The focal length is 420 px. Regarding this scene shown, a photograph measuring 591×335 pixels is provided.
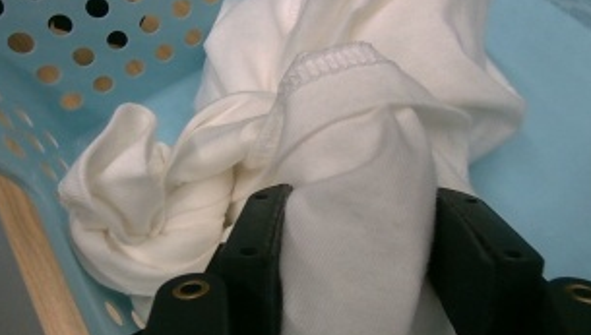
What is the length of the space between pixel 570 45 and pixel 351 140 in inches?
7.24

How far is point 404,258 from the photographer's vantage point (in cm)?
7.5

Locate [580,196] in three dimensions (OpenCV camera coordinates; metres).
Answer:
(0.117, 0.012, 0.164)

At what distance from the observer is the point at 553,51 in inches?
8.03

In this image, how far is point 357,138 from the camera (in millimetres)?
84

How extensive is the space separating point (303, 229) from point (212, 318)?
2.5 centimetres

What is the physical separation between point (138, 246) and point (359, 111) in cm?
9.0

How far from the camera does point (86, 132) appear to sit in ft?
0.658

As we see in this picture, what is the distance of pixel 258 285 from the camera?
0.224 feet

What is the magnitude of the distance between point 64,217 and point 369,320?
4.35 inches

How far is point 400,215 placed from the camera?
0.079m

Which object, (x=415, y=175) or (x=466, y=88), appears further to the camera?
(x=466, y=88)

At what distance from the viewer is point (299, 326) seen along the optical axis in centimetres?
7.1

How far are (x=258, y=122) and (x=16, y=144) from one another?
0.086 meters

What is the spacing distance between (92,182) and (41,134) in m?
0.058

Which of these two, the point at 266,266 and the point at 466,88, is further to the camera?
the point at 466,88

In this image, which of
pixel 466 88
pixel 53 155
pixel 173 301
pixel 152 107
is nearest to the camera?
pixel 173 301

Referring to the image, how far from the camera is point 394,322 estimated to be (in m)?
0.070

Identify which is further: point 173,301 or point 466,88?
point 466,88

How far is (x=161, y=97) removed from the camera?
8.27 inches

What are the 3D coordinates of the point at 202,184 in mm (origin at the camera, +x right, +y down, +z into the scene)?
(-29, 6, 136)

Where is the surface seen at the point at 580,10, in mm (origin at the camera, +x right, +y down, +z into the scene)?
(150, -83, 215)

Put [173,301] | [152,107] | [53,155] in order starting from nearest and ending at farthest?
[173,301] → [53,155] → [152,107]
